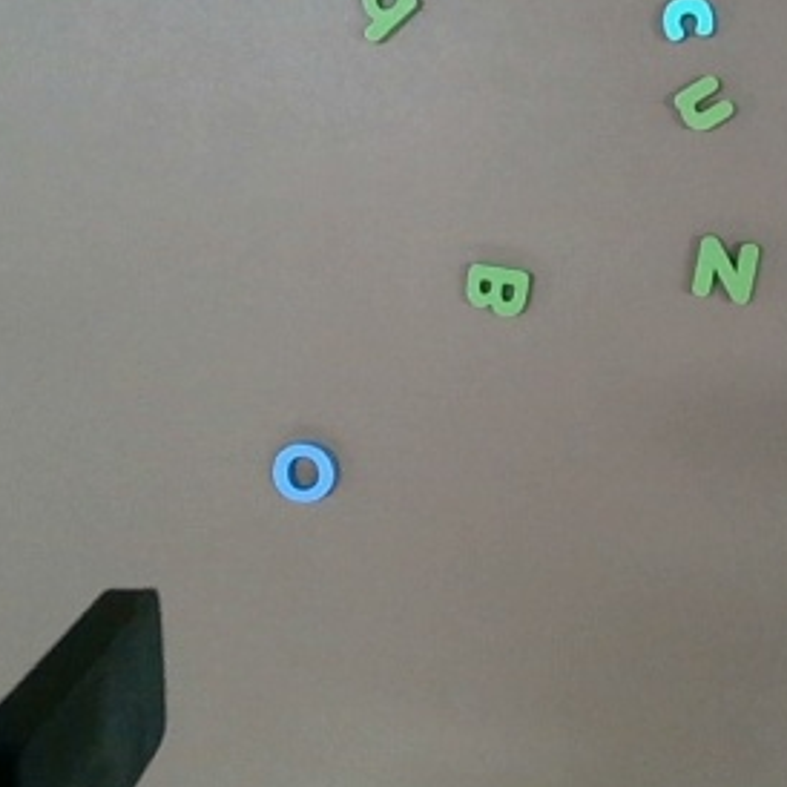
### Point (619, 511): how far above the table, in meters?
It's 0.000 m up.

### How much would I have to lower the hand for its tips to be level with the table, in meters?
I'd estimate 0.419 m.

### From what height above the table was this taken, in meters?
The camera is at 0.575 m.

